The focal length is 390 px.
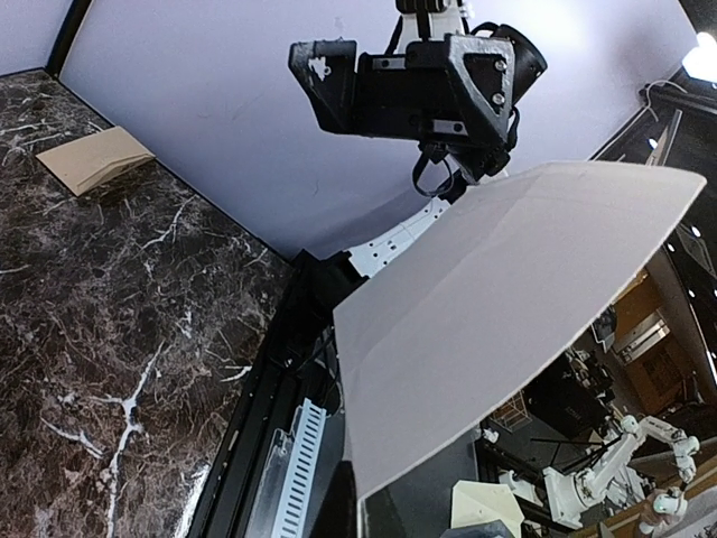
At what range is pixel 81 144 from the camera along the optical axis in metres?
0.516

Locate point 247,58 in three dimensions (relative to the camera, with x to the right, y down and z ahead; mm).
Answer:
(-183, -378, 600)

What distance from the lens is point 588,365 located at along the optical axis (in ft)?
10.942

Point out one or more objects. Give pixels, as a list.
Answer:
- letter [493,304]

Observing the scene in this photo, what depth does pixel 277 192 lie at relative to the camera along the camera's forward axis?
72.8cm

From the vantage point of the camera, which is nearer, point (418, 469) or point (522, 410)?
point (418, 469)

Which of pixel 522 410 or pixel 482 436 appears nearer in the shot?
pixel 482 436

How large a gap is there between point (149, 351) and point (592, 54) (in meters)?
0.831

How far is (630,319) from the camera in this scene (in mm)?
4435

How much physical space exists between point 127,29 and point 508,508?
0.876 m

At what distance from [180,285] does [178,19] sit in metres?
0.500

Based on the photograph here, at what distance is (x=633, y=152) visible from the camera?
57.4cm

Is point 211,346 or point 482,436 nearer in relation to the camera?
point 211,346

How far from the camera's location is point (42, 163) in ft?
1.435

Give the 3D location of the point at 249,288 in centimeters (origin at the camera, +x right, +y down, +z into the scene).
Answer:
(-16.0, 2.9, 60.3)

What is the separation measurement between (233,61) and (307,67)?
1.689 ft

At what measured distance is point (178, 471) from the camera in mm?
334

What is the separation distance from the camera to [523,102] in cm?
58.7
